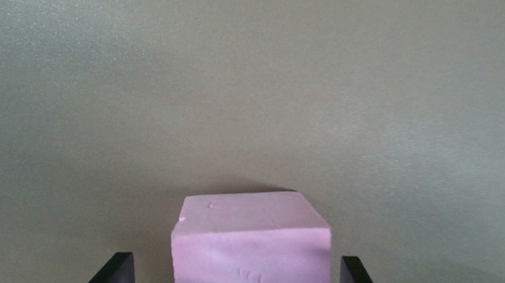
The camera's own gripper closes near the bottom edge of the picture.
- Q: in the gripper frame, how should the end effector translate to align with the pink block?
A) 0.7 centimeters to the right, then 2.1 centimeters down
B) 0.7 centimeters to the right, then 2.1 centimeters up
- B
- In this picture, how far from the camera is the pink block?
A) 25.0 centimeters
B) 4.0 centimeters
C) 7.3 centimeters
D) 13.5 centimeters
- D
